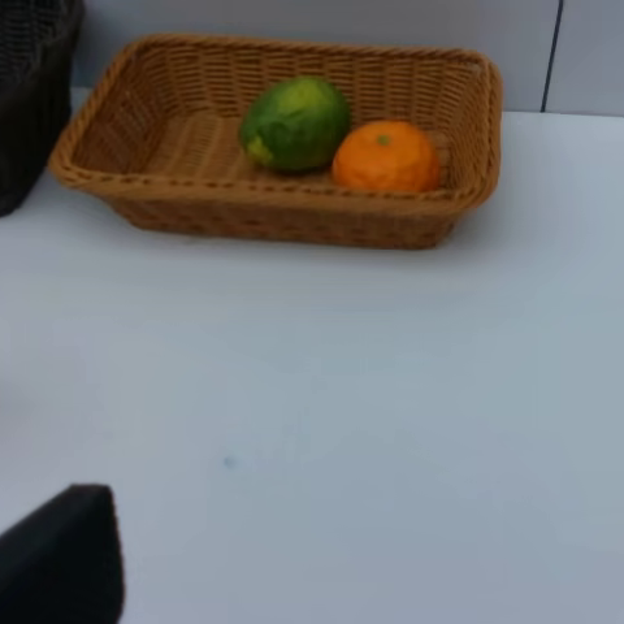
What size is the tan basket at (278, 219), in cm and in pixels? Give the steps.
Physical size ≈ 30.0 cm
Edge pixels: (66, 129), (500, 153)
Apparent size = √((500 − 66)² + (153 − 129)²) = 435 px
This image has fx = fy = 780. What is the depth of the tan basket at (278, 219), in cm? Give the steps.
Depth = focal length × physical size ÷ apparent size = 780 × 30.0 ÷ 435 = 53.8 cm
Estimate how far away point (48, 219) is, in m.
0.589
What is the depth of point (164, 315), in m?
0.519
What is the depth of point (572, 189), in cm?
61.5
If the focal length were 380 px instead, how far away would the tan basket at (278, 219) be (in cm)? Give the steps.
Depth = focal length × physical size ÷ apparent size = 380 × 30.0 ÷ 435 = 26.2 cm
